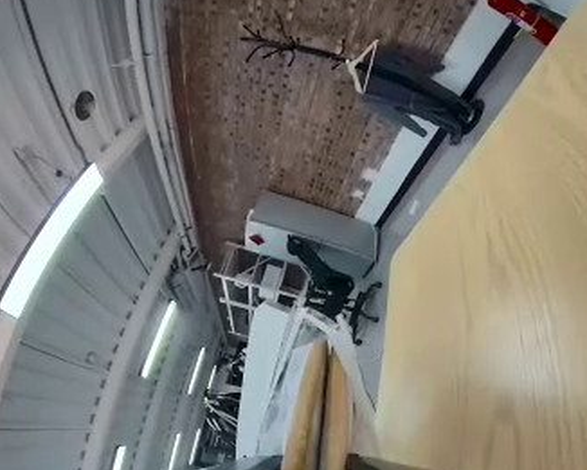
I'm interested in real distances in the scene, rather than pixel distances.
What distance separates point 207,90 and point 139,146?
3.356 ft

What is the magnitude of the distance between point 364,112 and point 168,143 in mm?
1982

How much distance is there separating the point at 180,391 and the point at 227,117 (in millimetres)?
4675

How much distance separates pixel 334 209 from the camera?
11.212ft

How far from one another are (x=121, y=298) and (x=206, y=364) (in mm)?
2473

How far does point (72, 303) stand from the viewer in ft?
7.478

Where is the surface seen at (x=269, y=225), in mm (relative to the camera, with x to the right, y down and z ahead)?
(-261, -101, 3017)

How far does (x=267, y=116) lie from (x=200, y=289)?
364.9 cm

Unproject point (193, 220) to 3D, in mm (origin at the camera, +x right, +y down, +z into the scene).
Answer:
(-1489, -257, 4120)

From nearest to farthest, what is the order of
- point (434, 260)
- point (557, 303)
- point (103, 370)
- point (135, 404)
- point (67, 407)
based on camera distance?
point (557, 303) → point (434, 260) → point (67, 407) → point (103, 370) → point (135, 404)

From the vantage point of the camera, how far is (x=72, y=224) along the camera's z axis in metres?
1.792

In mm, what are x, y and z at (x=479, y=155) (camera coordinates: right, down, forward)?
(251, -125, 344)

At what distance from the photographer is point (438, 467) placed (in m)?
0.178

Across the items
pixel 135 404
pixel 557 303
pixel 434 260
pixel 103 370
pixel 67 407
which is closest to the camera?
pixel 557 303

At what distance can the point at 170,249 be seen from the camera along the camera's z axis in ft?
13.500

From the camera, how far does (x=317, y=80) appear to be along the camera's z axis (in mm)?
2338

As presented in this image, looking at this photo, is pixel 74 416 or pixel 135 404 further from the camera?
pixel 135 404

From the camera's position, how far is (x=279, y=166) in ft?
10.331

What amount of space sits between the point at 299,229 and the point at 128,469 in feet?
16.149

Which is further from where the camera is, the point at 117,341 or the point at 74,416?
the point at 117,341

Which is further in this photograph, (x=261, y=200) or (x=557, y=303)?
(x=261, y=200)

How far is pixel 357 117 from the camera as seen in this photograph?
249.4cm

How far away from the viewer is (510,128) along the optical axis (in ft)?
0.940
